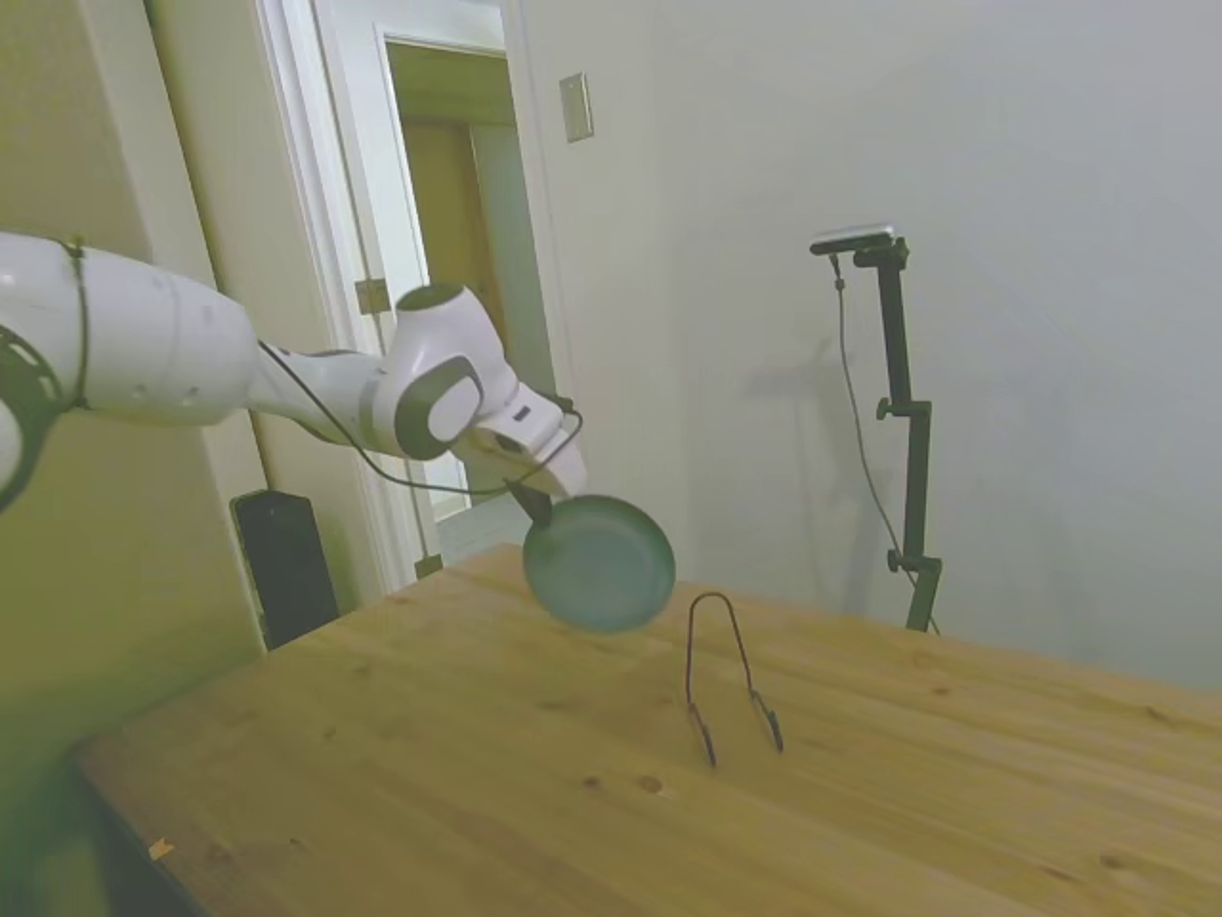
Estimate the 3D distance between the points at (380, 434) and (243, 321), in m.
0.18
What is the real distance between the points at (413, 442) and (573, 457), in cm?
19.0
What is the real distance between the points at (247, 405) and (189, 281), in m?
0.18
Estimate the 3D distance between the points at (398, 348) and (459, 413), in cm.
8.3
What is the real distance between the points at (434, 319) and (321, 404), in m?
0.14
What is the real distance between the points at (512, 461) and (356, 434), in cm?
18.7
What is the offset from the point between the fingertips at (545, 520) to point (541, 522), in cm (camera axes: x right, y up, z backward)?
-0.3, -0.1, 1.8
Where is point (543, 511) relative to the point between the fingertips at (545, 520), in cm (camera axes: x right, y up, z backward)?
0.0, 1.4, 2.8
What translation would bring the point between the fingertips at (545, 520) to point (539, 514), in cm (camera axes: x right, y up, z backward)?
-0.4, 1.0, 3.2
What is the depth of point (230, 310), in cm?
53.5
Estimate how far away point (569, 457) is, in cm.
82.0
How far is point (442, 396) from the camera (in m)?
0.70
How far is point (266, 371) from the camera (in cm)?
68.0
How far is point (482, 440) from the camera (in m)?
0.81
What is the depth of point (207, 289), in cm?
53.0
